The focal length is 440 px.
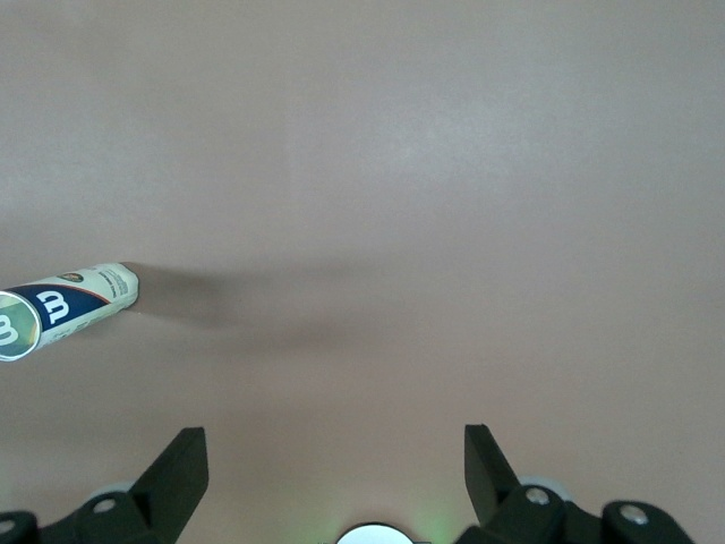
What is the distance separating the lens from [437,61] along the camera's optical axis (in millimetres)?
587

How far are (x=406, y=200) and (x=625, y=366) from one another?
0.414 m

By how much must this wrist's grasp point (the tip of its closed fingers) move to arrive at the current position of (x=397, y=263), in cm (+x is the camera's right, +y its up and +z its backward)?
(5.7, 7.5, -47.4)

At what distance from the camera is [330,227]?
632 mm

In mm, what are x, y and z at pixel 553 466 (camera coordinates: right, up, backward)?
(297, -304, -686)

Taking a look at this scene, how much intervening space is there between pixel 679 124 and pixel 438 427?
0.549 meters

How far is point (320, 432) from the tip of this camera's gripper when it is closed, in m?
0.565

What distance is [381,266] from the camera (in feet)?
2.099

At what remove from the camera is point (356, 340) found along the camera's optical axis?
26.04 inches

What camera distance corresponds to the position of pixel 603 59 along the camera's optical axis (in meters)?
0.578

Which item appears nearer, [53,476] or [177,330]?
[177,330]

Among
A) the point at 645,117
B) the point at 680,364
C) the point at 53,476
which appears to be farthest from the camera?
the point at 53,476

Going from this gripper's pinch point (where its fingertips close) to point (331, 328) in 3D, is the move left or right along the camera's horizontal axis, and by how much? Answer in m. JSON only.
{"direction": "left", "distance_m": 0.040}

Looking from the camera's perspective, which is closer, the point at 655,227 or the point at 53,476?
the point at 655,227

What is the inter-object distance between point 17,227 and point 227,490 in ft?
1.711

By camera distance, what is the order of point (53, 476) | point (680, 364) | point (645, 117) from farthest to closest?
point (53, 476)
point (680, 364)
point (645, 117)

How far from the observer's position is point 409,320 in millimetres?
653

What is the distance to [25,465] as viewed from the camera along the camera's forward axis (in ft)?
2.373

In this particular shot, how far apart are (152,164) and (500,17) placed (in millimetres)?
520

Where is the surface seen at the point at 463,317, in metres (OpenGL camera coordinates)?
(0.146, -0.065, -0.649)

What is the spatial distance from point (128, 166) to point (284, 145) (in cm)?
23.0

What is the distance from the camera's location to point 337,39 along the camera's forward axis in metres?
0.587

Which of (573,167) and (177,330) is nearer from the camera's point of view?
(573,167)

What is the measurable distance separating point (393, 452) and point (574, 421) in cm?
28.5

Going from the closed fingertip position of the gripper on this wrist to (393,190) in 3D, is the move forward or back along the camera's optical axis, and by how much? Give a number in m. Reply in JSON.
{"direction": "forward", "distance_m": 0.456}

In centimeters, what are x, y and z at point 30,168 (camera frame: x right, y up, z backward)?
(-48.9, 15.4, -63.3)

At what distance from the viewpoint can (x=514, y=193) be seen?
2.014ft
